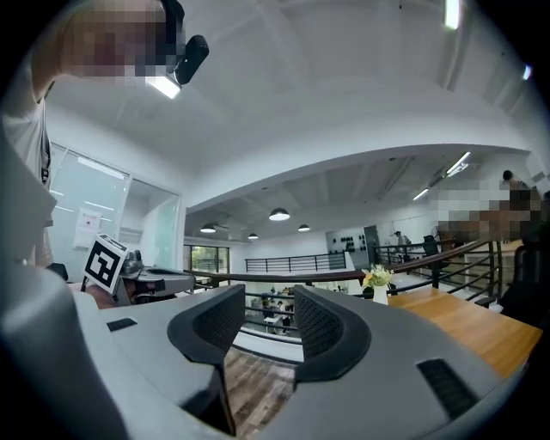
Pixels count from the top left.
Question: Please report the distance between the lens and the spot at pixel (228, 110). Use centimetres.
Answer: roughly 188.3 centimetres

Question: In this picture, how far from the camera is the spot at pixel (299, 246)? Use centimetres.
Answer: roughly 705.4 centimetres

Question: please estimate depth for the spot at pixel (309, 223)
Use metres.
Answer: roughly 6.878 metres

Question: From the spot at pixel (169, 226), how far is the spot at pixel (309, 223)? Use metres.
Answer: roughly 6.210 metres

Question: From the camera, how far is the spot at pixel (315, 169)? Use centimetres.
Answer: roughly 150.2 centimetres

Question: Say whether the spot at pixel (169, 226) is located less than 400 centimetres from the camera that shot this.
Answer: yes

